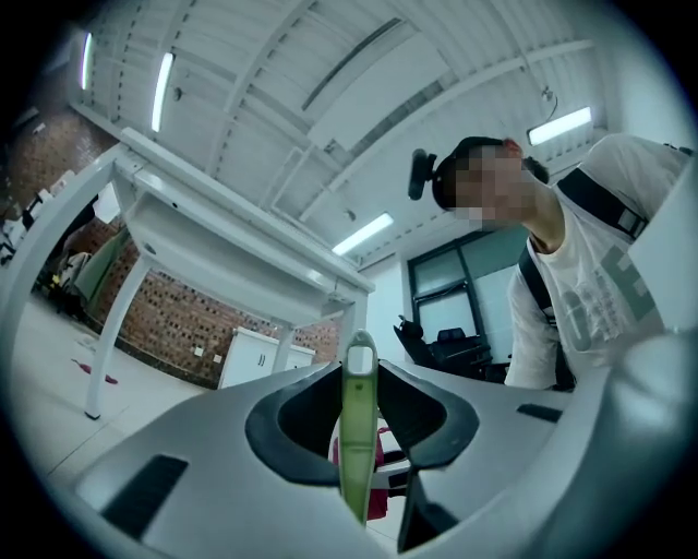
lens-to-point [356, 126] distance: 1.35 m
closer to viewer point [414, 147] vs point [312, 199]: Point [414, 147]
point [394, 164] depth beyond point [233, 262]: 1.63 m
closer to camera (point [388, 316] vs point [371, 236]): Point [388, 316]
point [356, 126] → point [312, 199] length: 1.36 m
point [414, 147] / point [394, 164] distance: 0.35 m
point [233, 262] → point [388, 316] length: 2.43 m
